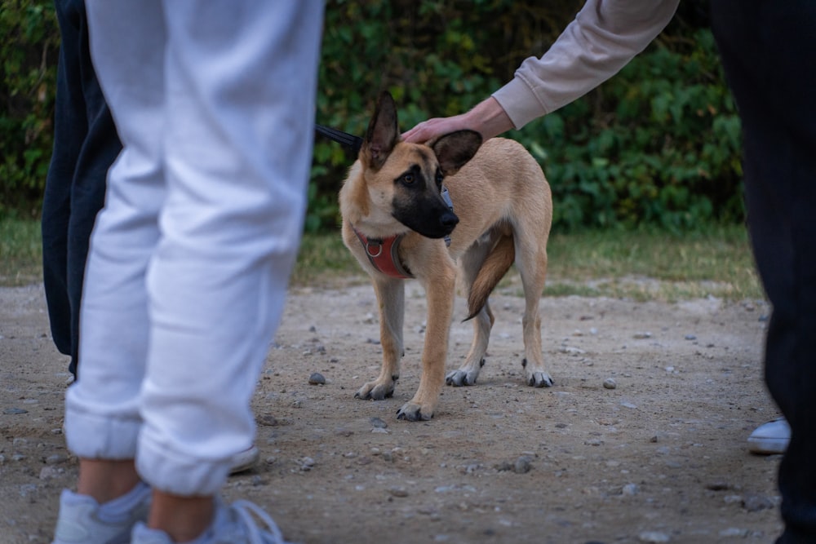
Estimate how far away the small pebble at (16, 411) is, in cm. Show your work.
Edges: (3, 411), (27, 411)
True size ≈ 8.1 cm
Size in the image = 27 − 3 = 24 px
Focal length ≈ 900 px
Depth = focal length × true size ÷ size in the image = 900 × 8.1 ÷ 24 = 303.8 cm
